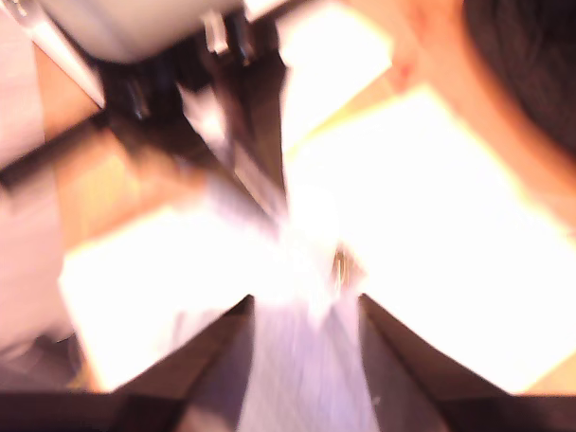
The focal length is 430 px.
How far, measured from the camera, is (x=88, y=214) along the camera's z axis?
0.294 metres

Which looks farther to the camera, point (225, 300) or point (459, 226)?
point (459, 226)

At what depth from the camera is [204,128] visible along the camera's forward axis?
0.167 meters

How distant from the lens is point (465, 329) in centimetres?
26.9

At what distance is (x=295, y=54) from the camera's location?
1.218 ft

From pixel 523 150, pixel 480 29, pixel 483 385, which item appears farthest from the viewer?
pixel 480 29

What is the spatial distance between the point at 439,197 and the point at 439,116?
0.077 metres

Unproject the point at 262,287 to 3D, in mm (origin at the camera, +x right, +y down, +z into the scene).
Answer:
(-16, 46, 277)

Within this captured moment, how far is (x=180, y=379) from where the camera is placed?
84 mm

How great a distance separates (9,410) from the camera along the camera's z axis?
5.6 cm

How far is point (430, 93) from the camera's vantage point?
35.8 cm

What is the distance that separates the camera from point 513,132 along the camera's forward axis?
342 millimetres

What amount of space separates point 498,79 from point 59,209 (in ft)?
1.165

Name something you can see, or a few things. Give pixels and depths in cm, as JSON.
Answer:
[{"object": "bag", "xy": [303, 396], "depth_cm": 24.9}]

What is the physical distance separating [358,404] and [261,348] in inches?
2.57

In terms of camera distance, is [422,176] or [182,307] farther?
[422,176]

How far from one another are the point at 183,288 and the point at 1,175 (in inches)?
5.31

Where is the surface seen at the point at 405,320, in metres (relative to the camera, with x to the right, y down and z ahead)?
(0.074, 0.067, 0.271)
